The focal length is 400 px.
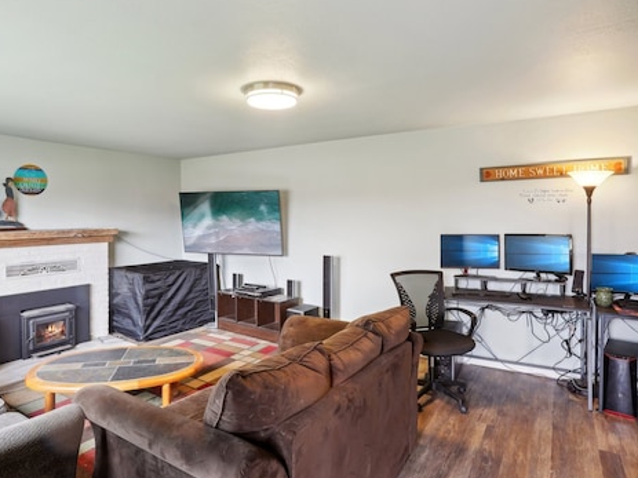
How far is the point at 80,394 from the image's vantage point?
73.9 inches

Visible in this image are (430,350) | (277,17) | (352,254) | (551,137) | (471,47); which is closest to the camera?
(277,17)

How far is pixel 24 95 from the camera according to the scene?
2.78m

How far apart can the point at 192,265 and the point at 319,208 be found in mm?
1990

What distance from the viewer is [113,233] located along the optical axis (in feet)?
15.9

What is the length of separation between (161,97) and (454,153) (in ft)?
9.19

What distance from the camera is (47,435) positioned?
152cm

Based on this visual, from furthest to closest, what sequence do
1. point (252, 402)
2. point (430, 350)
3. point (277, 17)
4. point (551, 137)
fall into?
point (551, 137) > point (430, 350) > point (277, 17) > point (252, 402)

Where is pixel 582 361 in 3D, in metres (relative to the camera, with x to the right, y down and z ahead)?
(2.18, 1.01, 3.55)

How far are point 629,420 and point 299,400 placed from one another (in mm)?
2802

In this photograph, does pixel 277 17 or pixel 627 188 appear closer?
pixel 277 17

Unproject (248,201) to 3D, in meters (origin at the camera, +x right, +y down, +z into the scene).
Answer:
(-0.92, -0.49, 5.11)

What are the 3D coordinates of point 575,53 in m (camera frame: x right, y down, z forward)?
(1.40, -1.03, 2.25)

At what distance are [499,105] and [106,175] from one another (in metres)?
4.64

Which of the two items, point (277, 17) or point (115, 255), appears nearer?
point (277, 17)

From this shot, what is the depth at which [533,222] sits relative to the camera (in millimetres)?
3789

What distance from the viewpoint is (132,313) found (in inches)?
187

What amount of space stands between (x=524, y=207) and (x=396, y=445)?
8.36 ft

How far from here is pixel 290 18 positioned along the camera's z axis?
177 centimetres

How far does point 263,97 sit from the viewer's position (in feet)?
8.73

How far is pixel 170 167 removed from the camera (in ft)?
19.6

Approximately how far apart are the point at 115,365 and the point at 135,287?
187 centimetres

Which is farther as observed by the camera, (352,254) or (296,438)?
(352,254)
